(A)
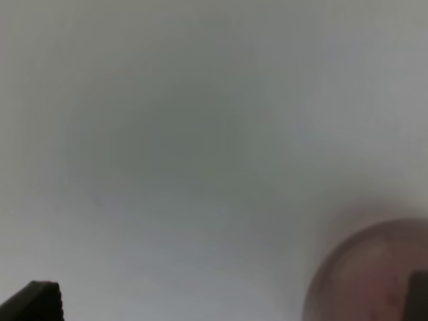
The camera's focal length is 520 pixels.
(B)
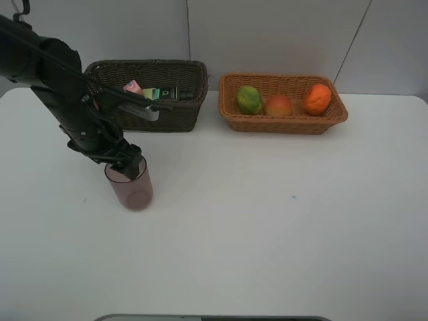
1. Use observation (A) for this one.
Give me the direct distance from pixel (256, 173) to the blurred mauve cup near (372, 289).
5.3 cm
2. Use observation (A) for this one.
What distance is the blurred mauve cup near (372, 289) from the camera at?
16.7 cm
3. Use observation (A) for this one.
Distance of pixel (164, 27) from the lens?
15.2 cm
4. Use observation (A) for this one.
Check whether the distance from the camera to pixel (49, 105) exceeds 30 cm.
No
